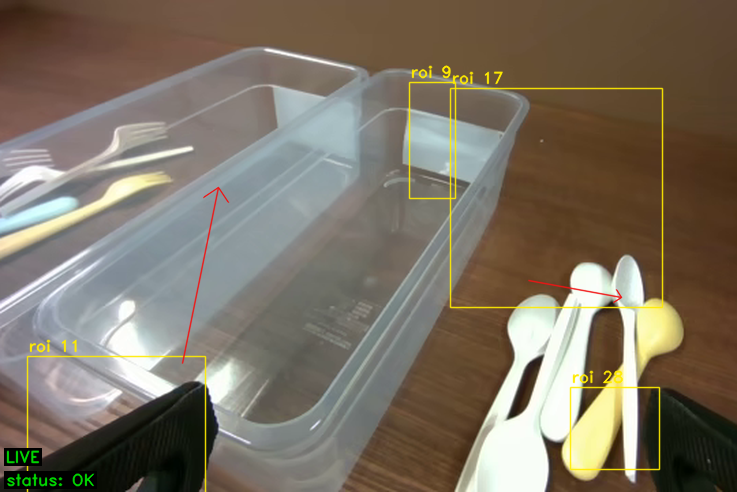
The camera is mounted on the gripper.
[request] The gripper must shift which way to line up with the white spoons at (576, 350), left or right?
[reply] right
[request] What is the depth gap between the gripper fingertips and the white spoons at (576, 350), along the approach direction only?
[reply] about 155 millimeters
